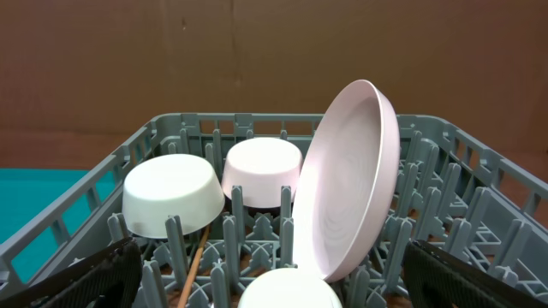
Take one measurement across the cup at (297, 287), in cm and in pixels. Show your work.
True span ≈ 4.7 cm
Opposite edges: (247, 287), (330, 287)
Span in pixels = 330 - 247 = 83 px
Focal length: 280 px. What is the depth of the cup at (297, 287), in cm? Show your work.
Depth = focal length · true span / span in pixels = 280 · 4.7 / 83 = 15.9 cm
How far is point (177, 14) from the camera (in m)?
0.54
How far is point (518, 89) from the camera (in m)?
0.53
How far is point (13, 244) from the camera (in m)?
0.21
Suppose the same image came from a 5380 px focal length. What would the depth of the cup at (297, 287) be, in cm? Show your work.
Depth = focal length · true span / span in pixels = 5380 · 4.7 / 83 = 304.7 cm
